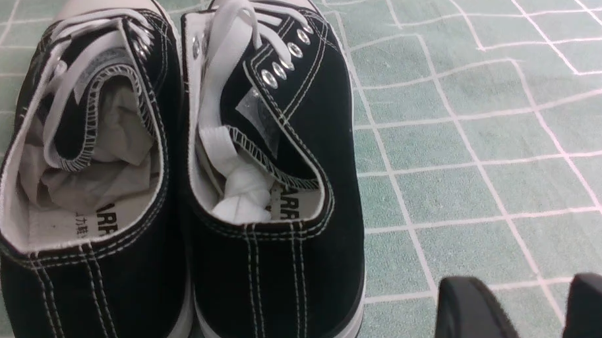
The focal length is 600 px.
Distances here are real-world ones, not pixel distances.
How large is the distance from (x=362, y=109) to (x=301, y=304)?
0.197 meters

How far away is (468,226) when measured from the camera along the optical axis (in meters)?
0.298

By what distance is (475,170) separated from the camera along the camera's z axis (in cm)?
32.6

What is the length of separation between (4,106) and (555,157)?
332 mm

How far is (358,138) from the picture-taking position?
0.353 m

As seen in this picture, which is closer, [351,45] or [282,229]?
[282,229]

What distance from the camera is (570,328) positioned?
0.395 feet

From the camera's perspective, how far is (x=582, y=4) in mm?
439

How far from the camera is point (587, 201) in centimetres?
30.3

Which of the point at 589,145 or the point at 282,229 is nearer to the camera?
the point at 282,229

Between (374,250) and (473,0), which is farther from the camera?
(473,0)

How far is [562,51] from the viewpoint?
0.398 meters

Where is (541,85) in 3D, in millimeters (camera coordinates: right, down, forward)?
(147, -51, 375)

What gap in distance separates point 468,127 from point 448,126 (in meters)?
0.011

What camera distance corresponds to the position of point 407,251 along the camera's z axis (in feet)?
0.949

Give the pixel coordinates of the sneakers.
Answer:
(181, 184)

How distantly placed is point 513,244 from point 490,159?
0.059 meters

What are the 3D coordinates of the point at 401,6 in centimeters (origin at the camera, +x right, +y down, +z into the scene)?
(7.6, -12.3, 45.9)
